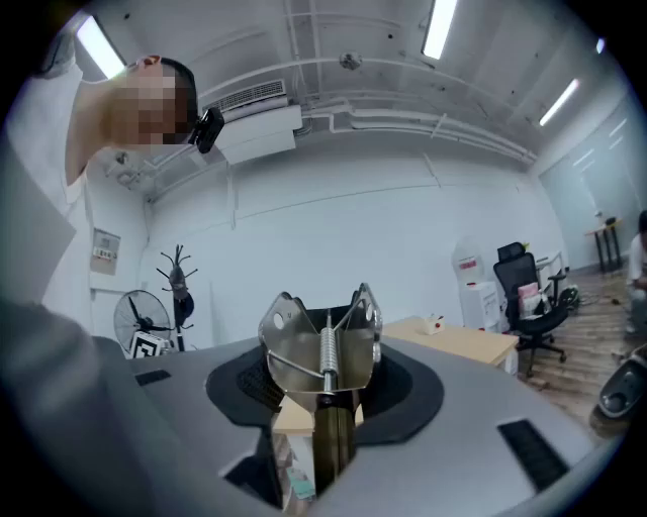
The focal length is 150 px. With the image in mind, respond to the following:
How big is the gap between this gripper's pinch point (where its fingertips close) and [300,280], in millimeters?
1373

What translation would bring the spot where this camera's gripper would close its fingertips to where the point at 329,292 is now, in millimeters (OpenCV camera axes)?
(43, 274, 1310)

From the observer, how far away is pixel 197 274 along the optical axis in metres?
1.50

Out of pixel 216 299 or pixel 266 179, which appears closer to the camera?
pixel 216 299

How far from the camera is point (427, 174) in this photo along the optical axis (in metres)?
1.72

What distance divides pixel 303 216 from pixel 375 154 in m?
1.34

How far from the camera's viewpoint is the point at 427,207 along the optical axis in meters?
1.59

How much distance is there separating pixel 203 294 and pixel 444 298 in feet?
8.67

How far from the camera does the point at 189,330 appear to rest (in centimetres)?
134.4

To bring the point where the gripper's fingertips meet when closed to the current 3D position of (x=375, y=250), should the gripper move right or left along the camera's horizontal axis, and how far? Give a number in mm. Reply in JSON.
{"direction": "right", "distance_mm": 514}

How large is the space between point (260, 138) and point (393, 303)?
224.9 cm

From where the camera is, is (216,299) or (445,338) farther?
(216,299)

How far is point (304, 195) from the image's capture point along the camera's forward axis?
1.66m

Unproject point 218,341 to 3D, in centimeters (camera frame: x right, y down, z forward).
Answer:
(-113.9, 90.3, 132.1)

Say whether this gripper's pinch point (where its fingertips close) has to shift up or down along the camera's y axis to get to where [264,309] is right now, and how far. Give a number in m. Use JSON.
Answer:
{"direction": "down", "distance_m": 0.455}

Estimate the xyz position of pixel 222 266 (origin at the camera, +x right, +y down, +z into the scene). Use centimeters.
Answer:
(-113.2, 9.3, 150.7)

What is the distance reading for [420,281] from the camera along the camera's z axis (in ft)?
4.62

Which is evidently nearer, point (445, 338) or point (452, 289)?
point (445, 338)

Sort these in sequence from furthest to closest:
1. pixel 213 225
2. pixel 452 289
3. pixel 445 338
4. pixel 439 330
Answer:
pixel 213 225 > pixel 452 289 > pixel 439 330 > pixel 445 338

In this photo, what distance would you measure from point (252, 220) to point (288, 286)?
0.86 meters

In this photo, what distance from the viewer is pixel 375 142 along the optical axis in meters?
1.86

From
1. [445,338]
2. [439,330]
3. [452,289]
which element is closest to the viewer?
[445,338]

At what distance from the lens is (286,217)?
1.61 m

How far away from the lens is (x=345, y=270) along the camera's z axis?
4.789ft

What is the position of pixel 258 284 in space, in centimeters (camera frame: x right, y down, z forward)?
(-67.3, 26.8, 145.3)

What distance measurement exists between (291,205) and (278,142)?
78.9 cm

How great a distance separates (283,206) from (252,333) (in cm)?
139.1
